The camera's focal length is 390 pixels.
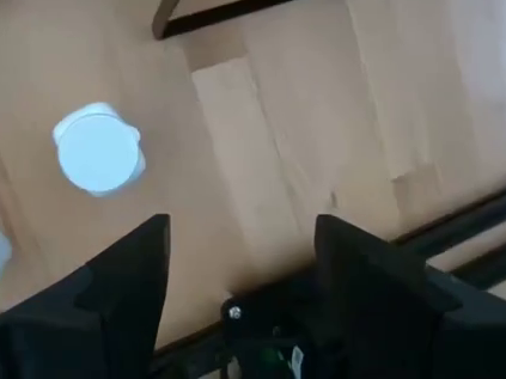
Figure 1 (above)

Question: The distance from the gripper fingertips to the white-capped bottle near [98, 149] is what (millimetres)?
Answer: 110 millimeters

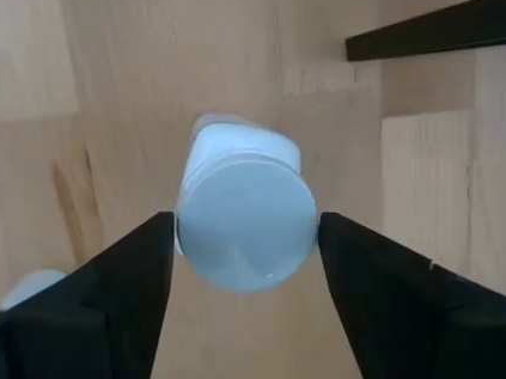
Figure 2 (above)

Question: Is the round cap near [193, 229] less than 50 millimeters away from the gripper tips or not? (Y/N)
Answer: Y

